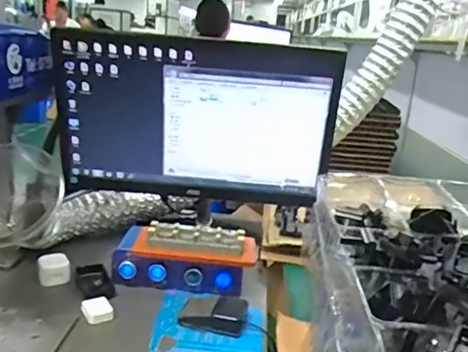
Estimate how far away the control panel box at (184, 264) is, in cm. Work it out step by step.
Endpoints: (113, 250), (255, 265)
Physical size ≈ 24.5 cm
Apparent size = √((255 − 113)² + (265 − 250)²) = 143 px
Focal length ≈ 480 px
Distance from the camera = focal length × physical size ÷ apparent size = 480 × 24.5 ÷ 143 = 82.2 cm
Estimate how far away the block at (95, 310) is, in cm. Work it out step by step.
Endpoints: (82, 314), (112, 307)
Physical size ≈ 4.6 cm
Apparent size = √((112 − 82)² + (314 − 307)²) = 31 px
Distance from the camera = focal length × physical size ÷ apparent size = 480 × 4.6 ÷ 31 = 71.2 cm
